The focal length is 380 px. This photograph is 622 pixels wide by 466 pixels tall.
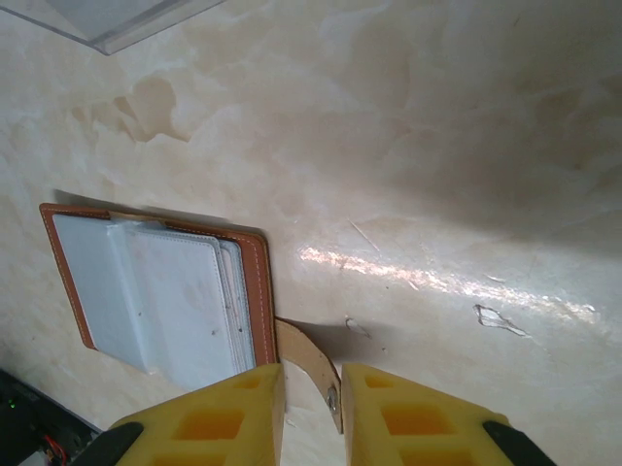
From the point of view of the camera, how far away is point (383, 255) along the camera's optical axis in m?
0.137

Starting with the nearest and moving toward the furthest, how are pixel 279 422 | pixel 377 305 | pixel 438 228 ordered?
pixel 279 422, pixel 438 228, pixel 377 305

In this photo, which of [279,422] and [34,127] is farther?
[34,127]

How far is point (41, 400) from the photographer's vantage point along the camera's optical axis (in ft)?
1.274

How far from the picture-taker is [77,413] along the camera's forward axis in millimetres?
357

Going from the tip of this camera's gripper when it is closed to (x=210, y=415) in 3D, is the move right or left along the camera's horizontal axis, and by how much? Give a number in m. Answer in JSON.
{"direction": "left", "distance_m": 0.019}

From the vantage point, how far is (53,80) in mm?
191

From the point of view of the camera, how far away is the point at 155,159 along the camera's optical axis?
176 mm

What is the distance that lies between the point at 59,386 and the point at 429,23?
41.7 centimetres

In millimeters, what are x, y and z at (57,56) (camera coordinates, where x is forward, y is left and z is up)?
(183, 123, 87)

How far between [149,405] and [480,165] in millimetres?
275

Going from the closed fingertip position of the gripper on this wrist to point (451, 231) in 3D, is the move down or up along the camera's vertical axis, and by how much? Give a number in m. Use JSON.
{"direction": "up", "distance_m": 0.037}

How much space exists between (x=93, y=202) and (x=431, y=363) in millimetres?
194

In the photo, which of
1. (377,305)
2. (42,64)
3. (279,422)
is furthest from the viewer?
(42,64)

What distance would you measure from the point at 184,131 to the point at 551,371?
0.163 metres

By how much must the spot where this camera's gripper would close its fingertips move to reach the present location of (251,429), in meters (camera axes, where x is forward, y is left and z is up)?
(-0.031, 0.010, 0.004)

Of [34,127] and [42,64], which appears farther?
[34,127]

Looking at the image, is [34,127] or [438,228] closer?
[438,228]

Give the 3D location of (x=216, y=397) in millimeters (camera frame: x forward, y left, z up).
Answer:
(72, 18, -31)

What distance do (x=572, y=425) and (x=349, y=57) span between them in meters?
0.140

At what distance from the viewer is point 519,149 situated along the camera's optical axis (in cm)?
10.4

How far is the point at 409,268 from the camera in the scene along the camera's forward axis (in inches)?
5.27

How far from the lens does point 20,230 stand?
0.272 metres

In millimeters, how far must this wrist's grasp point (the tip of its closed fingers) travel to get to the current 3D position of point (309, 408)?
107

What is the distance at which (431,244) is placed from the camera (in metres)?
0.127

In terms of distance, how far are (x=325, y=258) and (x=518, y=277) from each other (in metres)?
0.067

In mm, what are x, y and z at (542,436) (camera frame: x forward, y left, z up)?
(133, -81, -70)
